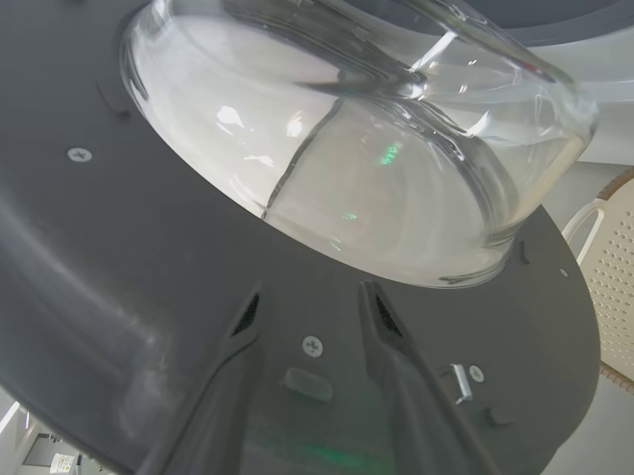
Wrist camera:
### How far away does the spot at pixel column 580, row 446 sit from the point where this was shot? (Unit: mm) Answer in JSON.
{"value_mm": 429}

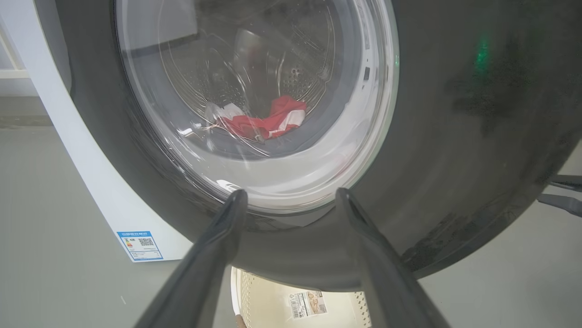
### How far away does the spot at pixel column 520, row 229 sit from the point where this was shot? (Unit: mm) Answer in JSON.
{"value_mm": 691}

